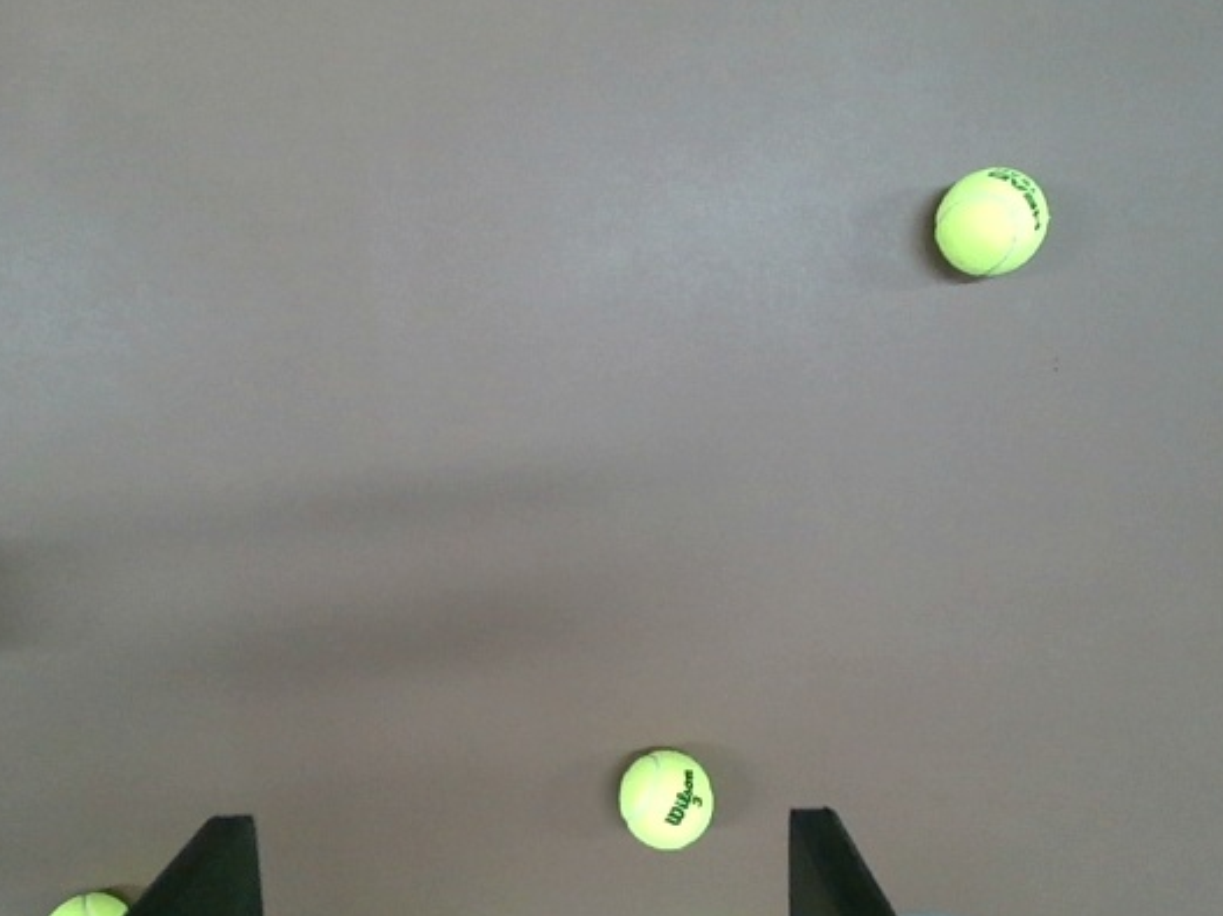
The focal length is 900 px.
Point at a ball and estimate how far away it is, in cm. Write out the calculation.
Pixel: (993, 212)
Endpoints: (991, 168), (991, 275)
Span in pixels = 275 - 168 = 107 px
Physical span: about 6.6 cm
Distance = focal length * physical span / span in pixels = 900 * 6.6 / 107 = 55.5 cm
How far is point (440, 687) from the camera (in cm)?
68.2
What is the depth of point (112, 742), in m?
0.696
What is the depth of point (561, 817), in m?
0.699
